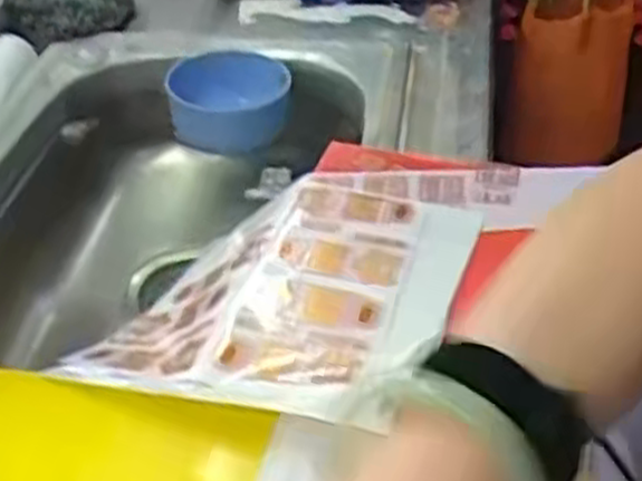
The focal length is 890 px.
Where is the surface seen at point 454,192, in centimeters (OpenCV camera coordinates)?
(10.0, -3.6, 66.1)

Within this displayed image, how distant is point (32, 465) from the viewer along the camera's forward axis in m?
0.474

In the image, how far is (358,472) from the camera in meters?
0.282

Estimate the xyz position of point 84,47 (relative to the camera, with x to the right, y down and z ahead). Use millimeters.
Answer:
(-225, -184, 865)

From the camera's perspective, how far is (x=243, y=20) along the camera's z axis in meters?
0.918

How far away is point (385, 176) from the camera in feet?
2.188

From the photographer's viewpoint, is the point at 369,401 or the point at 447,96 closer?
the point at 369,401

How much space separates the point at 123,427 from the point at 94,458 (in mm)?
21

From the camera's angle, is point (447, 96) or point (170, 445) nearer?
point (170, 445)

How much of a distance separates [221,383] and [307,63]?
1.376 ft

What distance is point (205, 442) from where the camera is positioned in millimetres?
471

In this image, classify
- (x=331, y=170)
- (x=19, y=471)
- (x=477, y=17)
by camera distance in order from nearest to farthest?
(x=19, y=471), (x=331, y=170), (x=477, y=17)

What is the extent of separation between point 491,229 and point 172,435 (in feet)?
0.867

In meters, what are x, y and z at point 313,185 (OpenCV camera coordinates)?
(-0.006, -0.040, 0.658)

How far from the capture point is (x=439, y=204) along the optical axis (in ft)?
2.089

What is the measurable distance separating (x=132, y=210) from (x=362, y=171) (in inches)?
10.18

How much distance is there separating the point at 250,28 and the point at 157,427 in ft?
1.749

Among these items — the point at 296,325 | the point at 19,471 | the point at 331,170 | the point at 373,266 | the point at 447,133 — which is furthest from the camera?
the point at 447,133

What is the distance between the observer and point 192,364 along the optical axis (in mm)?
523

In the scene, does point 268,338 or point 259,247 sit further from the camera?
point 259,247

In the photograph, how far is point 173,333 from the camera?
22.64 inches

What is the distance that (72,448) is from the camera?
18.87 inches

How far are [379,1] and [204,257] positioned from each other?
35.4 cm
